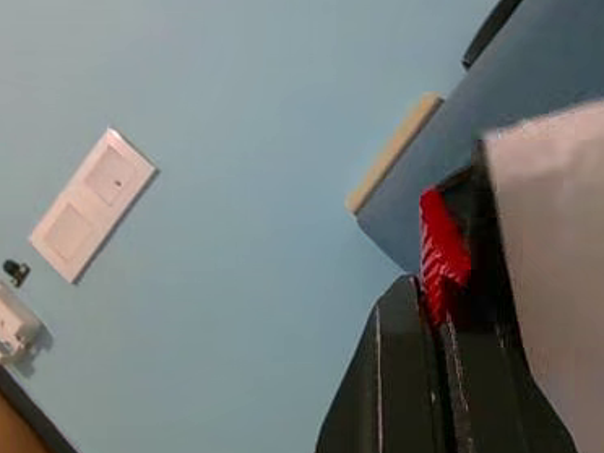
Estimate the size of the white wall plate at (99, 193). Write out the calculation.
True span ≈ 17.3 cm
Opposite edges: (48, 263), (133, 148)
Span in pixels = sqrt((133 - 48)^2 + (263 - 148)^2) = 143 px
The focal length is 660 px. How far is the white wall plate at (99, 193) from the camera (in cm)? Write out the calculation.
Distance = focal length * true span / span in pixels = 660 * 17.3 / 143 = 79.8 cm
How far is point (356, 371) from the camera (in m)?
0.083
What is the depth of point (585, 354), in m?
0.099
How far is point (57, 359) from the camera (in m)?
0.790
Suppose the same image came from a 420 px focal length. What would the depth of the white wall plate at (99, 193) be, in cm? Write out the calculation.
Distance = focal length * true span / span in pixels = 420 * 17.3 / 143 = 50.8 cm
